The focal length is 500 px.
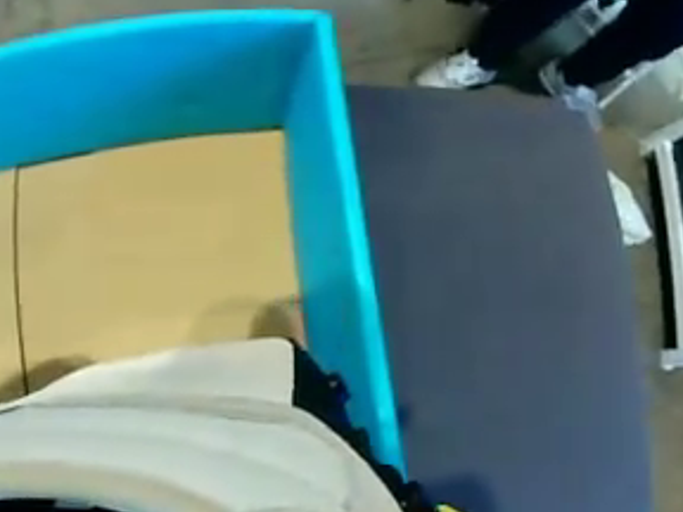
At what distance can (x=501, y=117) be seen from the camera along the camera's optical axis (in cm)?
44.0

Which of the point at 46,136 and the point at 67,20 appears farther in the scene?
the point at 67,20

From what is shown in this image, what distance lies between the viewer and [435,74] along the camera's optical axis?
1.351 meters

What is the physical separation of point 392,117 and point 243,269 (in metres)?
0.181

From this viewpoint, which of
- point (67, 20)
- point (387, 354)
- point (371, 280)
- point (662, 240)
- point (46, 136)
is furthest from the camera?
point (662, 240)

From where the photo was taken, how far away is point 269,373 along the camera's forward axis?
0.129 meters

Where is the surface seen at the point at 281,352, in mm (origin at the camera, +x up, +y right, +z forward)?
(-26, -17, 137)

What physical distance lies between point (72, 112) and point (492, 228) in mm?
337

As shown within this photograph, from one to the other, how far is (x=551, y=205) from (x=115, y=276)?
1.220ft

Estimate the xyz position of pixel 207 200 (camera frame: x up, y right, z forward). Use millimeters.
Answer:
(42, -97, 352)

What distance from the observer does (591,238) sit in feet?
1.432

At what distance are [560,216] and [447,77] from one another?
3.378 feet

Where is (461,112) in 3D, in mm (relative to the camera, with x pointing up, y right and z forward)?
(132, 104, 431)

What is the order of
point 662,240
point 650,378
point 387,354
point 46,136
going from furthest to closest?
point 662,240
point 650,378
point 387,354
point 46,136

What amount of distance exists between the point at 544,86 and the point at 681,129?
490mm

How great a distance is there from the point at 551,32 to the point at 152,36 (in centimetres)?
169.3

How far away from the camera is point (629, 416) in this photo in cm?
40.2

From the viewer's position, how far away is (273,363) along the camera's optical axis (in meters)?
0.133

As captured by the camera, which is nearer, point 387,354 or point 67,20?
point 387,354

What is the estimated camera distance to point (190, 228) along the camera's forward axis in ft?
1.130

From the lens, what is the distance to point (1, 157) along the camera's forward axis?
11.89 inches

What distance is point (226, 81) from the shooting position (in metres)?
0.297

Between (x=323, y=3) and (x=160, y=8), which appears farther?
(x=323, y=3)
